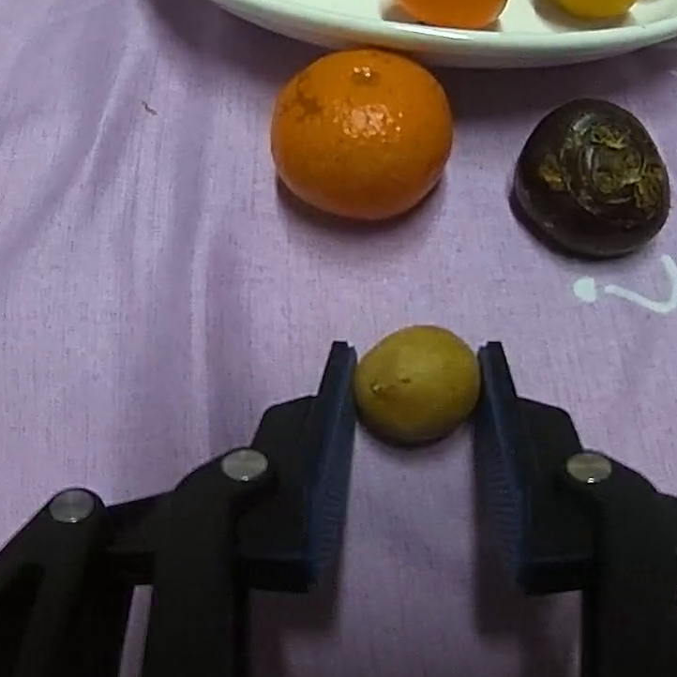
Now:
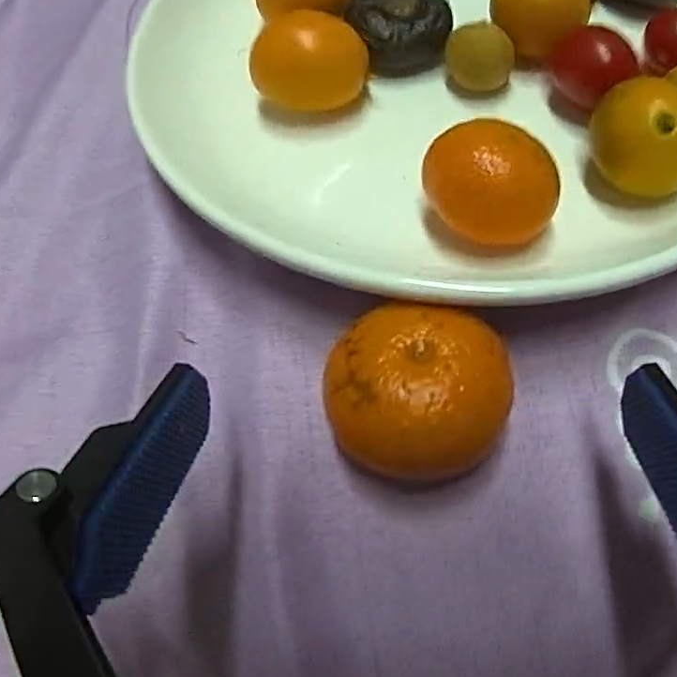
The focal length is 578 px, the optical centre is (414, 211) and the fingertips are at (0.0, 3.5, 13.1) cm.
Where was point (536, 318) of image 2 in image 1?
[479, 106]
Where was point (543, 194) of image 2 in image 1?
out of view
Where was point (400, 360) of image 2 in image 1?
[347, 84]
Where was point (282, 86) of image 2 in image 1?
out of view
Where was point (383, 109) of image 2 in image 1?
out of view
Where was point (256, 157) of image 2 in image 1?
out of view
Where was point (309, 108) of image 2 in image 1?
out of view
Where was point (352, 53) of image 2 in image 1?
out of view
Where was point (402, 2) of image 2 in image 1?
out of view
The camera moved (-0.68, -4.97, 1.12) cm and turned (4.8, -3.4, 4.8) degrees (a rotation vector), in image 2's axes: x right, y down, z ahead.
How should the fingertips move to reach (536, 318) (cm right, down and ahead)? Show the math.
In image 1: (479, 106)
Lens distortion: small
With the camera's turn undone = (479, 106) rotated by (-4.8, 3.4, -4.8) degrees = (506, 148)
Shift in y = 148 - 318 = -170 px
Pixels from centre = 148 - 211 = -63 px
Depth = (focal length * move down - pixels from centre * move ahead) / shift = (578 * (-4.97) - (-63) * 1.12) / (-170) = (-2872.66 - (-70.56)) / (-170) = -2802.1 / (-170) = 16.5 cm
Right of the camera = (x - centre x) * depth / focal length = (536 - 414) * 16.5 / 578 = 3.5 cm
Down from the camera = (y - centre y) * depth / focal length = (318 - 211) * 16.5 / 578 = 3.1 cm
From the fingertips = (right, down, depth) - fingertips = (3.5, 3.1, 16.5) - (0.0, 3.5, 13.1) = (3.5, -0.4, 3.4) cm
If I closed now, would that point be between the fingertips? no
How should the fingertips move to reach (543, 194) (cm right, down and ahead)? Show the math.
In image 1: out of view, so can't triangulate
Depth ~ 15.0 cm
Right of the camera = (x - centre x) * depth / focal length = (543 - 414) * 15.0 / 578 = 3.3 cm
Down from the camera = (y - centre y) * depth / focal length = (194 - 211) * 15.0 / 578 = -0.4 cm
From the fingertips = (right, down, depth) - fingertips = (3.3, -0.4, 15.0) - (0.0, 3.5, 13.1) = (3.3, -3.9, 1.9) cm
If I closed now, would that point be between the fingertips? no
